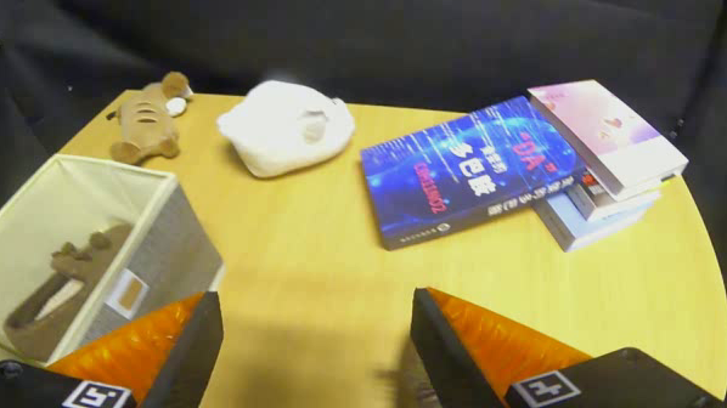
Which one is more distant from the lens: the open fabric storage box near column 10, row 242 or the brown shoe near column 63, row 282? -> the brown shoe
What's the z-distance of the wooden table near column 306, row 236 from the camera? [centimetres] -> approx. 49.8 cm
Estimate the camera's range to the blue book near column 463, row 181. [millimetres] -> approx. 467 mm
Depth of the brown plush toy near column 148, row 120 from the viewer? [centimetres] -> approx. 59.5 cm
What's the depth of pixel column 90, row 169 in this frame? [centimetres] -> approx. 37.1 cm
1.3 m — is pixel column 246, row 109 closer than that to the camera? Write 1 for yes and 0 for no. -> 1
